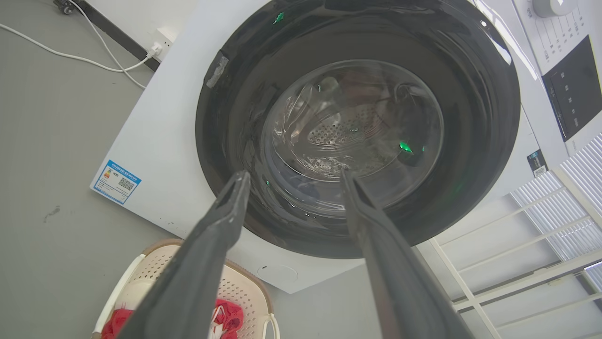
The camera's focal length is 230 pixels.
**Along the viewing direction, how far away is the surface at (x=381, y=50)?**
0.304 m

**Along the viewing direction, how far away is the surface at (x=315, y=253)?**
0.513 m

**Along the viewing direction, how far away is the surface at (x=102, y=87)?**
0.715 m

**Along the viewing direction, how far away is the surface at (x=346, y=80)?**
0.363 m

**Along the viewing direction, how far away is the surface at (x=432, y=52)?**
0.292 m

